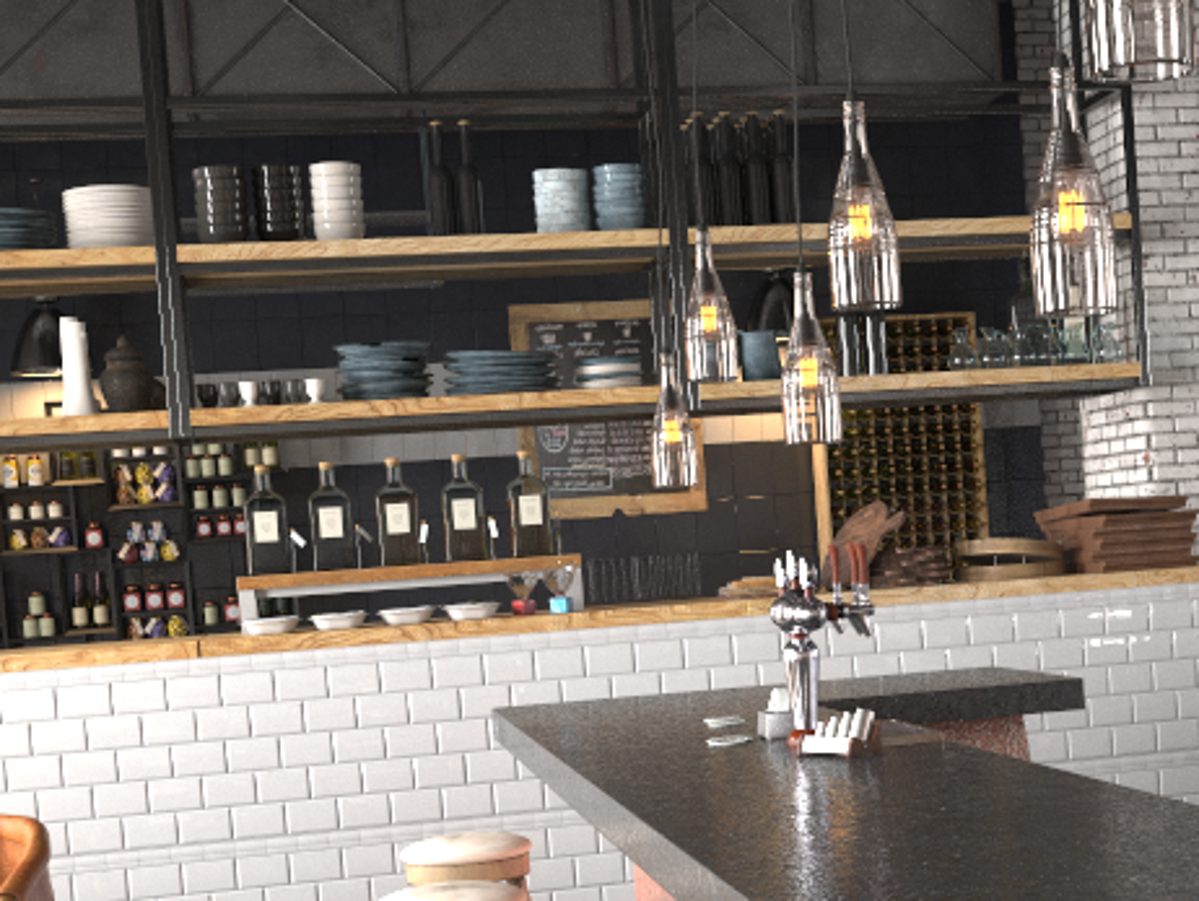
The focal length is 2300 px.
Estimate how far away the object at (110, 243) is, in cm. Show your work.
Endpoints: (68, 240), (153, 249)
Real size ≈ 32.0 cm
Size in the image = √((153 − 68)² + (249 − 240)²) = 85 px
Depth = focal length × real size / size in the image = 2300 × 32.0 / 85 = 865.9 cm
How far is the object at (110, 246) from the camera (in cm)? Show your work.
Endpoints: (69, 245), (150, 245)
Real size ≈ 30.4 cm
Size in the image = 150 − 69 = 81 px
Depth = focal length × real size / size in the image = 2300 × 30.4 / 81 = 863.2 cm
